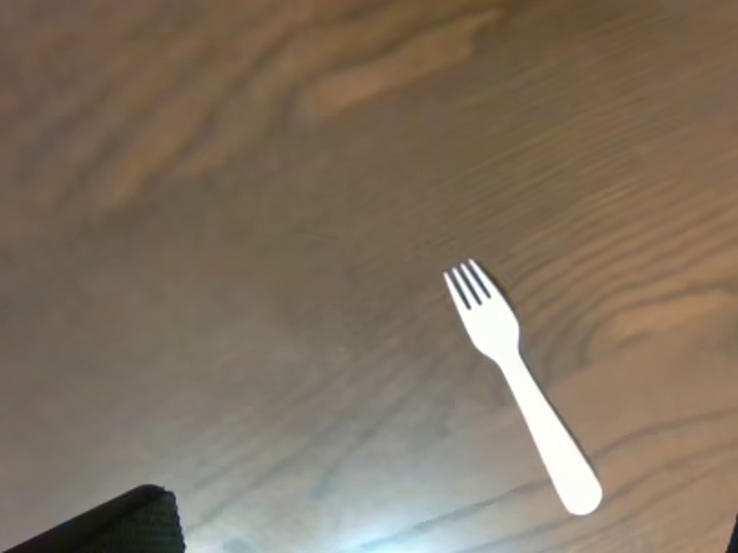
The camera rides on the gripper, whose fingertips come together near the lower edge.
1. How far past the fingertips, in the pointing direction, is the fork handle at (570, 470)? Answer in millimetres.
That'd be 199 mm.
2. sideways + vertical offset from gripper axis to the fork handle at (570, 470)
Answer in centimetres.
It's 6.7 cm right and 14.4 cm down.
